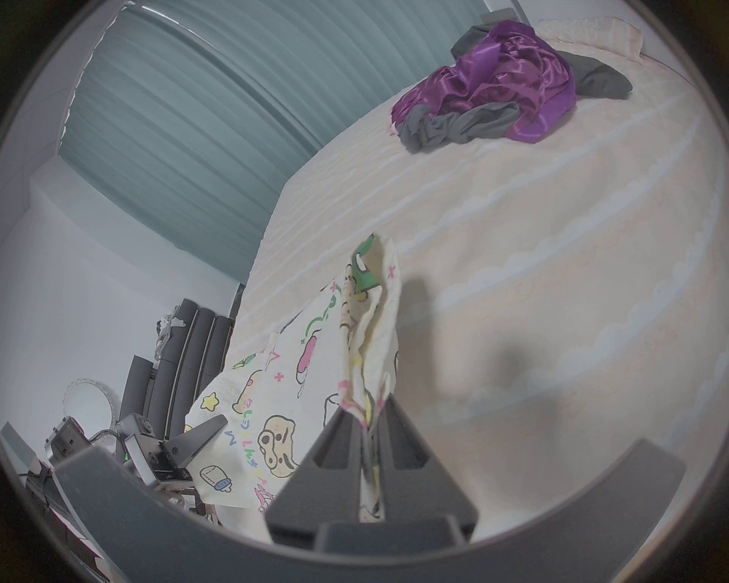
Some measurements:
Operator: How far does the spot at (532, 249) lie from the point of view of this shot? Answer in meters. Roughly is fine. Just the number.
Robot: 0.11
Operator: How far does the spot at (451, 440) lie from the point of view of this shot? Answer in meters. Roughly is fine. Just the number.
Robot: 0.09
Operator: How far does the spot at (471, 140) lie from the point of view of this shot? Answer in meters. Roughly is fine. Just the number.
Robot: 0.21
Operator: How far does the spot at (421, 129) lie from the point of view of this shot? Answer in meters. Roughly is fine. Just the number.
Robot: 0.22
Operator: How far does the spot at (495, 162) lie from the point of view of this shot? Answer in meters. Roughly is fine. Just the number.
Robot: 0.17
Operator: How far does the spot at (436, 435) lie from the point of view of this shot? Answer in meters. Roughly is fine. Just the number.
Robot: 0.10
